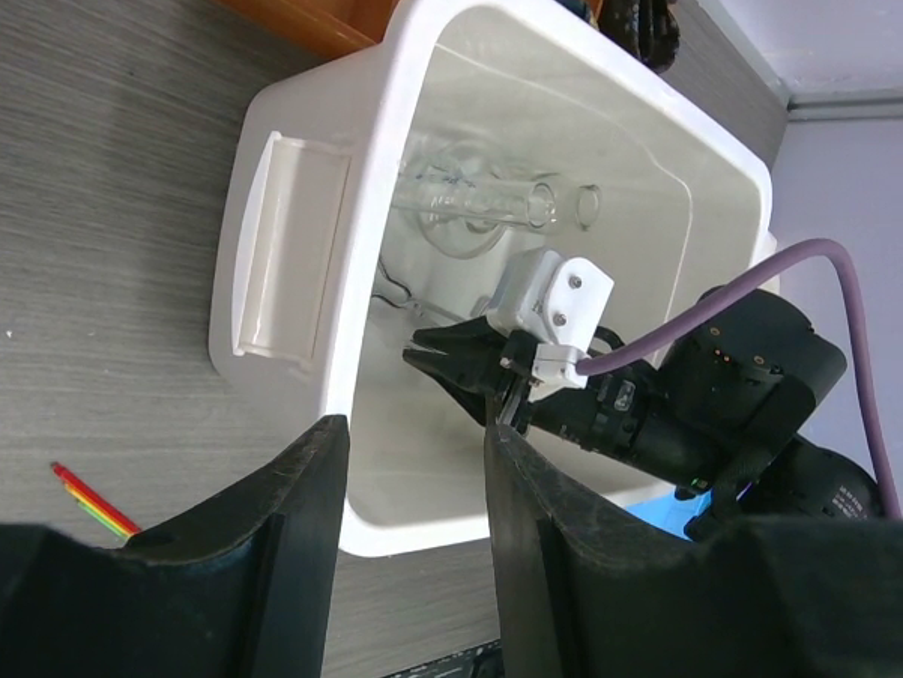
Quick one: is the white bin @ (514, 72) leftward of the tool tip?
No
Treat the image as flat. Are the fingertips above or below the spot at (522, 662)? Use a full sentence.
The fingertips appear above the spot at (522, 662) in the image.
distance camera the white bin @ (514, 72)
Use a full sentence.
The white bin @ (514, 72) has a depth from the camera of 0.271 m.
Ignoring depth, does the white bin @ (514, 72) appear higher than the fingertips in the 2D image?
Yes.
